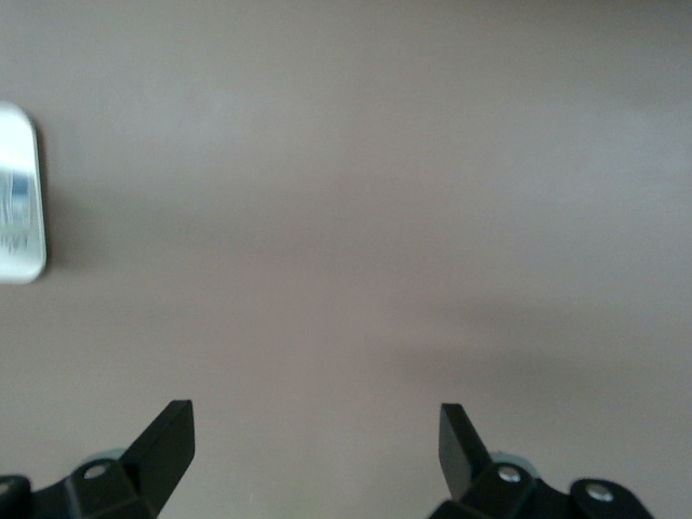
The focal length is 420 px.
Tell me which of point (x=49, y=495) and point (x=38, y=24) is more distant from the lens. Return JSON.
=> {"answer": "point (x=38, y=24)"}
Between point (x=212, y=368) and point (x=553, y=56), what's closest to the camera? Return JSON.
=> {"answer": "point (x=553, y=56)"}
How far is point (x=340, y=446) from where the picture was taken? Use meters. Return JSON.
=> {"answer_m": 0.604}
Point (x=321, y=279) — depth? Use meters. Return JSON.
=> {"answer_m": 0.559}
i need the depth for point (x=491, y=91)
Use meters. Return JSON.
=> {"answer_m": 0.511}
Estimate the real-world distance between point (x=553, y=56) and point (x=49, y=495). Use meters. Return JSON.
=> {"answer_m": 0.597}
